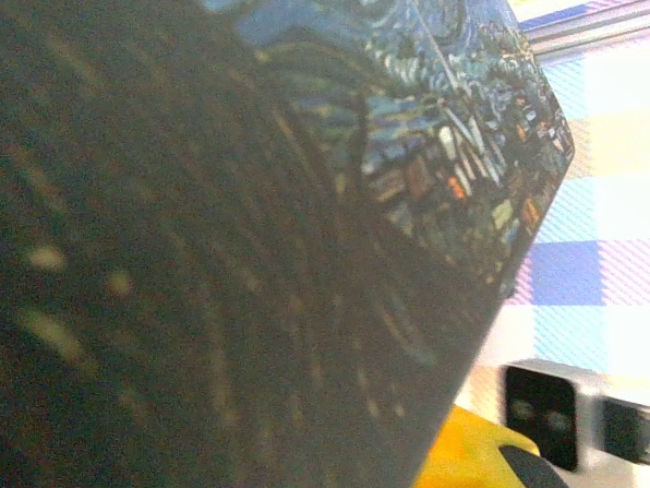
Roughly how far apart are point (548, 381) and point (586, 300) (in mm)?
449

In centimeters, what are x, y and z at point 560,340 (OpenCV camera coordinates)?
(31.9, 13.0, 58.0)

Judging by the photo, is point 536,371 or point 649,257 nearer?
point 536,371

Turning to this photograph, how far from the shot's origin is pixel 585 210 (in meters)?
0.586

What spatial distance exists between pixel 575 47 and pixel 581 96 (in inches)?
2.80

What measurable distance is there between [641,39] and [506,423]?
0.616 meters

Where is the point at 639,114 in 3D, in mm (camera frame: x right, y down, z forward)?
(422, -174, 569)

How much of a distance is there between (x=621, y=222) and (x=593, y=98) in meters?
0.179

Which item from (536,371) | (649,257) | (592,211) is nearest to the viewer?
(536,371)

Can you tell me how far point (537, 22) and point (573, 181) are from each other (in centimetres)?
23.2

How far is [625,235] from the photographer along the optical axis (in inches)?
22.05

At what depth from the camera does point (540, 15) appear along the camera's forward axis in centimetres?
58.8

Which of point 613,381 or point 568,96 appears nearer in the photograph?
point 613,381

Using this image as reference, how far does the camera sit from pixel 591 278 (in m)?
0.572

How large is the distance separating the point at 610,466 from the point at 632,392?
17.66 inches

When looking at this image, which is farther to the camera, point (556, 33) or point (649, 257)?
point (556, 33)

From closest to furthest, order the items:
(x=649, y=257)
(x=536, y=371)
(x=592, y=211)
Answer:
1. (x=536, y=371)
2. (x=649, y=257)
3. (x=592, y=211)

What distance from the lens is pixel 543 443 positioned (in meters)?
0.198

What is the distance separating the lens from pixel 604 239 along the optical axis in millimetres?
571

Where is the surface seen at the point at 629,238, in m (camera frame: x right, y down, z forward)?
(0.399, -0.007, 0.557)

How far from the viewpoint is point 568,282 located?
0.584m

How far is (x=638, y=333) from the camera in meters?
0.540

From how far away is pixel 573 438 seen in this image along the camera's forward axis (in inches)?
7.37
